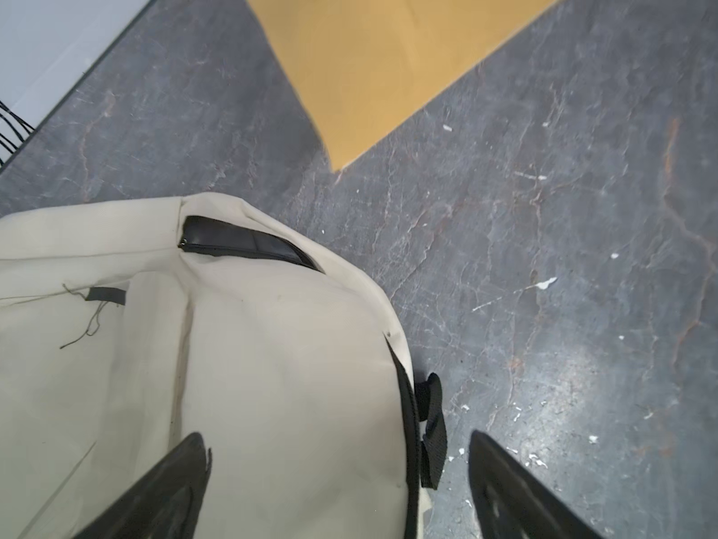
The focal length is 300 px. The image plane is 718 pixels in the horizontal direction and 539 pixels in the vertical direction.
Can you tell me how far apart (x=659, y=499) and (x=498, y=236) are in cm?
19.0

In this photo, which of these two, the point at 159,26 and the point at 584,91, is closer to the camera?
the point at 584,91

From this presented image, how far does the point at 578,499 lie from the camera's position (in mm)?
209

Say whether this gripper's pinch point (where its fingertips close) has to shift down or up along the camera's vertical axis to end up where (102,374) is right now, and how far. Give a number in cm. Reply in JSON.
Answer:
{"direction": "down", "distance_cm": 2.5}

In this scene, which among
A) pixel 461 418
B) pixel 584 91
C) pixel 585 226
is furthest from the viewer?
pixel 584 91

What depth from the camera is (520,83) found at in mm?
287

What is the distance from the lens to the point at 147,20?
1.137 feet

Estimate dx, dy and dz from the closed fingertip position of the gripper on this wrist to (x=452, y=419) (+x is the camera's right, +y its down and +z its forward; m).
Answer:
(0.074, 0.052, 0.131)

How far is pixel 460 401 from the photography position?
0.747 ft

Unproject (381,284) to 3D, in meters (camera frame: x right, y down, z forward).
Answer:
(0.018, 0.012, 0.252)

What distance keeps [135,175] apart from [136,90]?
101mm

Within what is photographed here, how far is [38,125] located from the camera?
13.27 inches

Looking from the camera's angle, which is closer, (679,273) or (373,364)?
(373,364)

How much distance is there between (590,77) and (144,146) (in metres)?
0.433

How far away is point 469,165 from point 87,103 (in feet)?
1.375

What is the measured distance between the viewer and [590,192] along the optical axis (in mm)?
257

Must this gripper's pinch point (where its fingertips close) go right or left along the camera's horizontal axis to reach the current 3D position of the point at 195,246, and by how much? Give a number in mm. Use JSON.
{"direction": "left", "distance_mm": 123}

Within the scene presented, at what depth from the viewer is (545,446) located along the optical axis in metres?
0.218

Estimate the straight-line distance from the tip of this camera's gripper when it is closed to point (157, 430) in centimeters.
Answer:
17.0

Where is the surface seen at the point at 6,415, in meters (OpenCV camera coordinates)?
(-0.269, 0.104, 0.209)

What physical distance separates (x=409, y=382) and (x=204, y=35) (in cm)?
40.4

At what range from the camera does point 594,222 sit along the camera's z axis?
25.0 centimetres

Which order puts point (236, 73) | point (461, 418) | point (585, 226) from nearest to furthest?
point (461, 418)
point (585, 226)
point (236, 73)

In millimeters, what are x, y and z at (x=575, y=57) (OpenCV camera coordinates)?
(196, -180, 289)

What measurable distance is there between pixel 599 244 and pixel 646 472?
148mm

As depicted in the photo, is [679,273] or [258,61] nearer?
[679,273]

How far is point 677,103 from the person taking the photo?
0.890 feet
